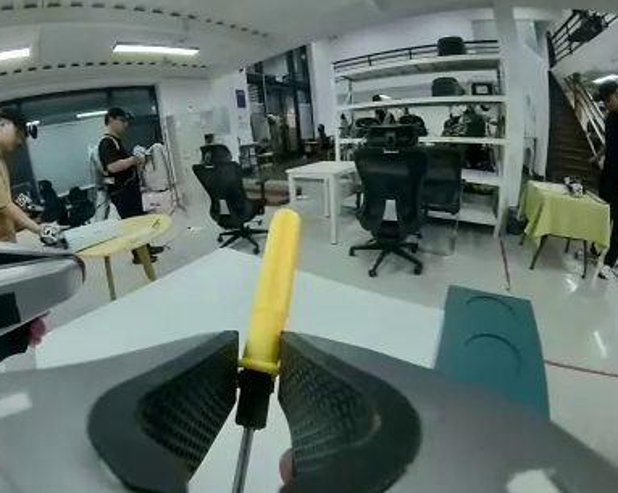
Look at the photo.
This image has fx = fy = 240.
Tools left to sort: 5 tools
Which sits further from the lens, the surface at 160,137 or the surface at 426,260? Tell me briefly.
the surface at 160,137
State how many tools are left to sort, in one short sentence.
There are 5 tools left to sort.
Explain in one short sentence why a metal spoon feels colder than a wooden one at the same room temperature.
Metal conducts heat away from your hand faster than wood does.
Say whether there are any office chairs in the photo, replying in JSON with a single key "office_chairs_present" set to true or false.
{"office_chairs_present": true}
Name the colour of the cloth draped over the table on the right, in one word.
Green
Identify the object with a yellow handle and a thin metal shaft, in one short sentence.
It is a screwdriver.
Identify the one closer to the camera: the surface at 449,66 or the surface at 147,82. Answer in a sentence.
The closer one is the surface at 449,66.
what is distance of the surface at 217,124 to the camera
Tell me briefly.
Roughly 4.59 m.
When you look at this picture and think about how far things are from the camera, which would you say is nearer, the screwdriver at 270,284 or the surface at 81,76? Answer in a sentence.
The nearer one is the screwdriver at 270,284.
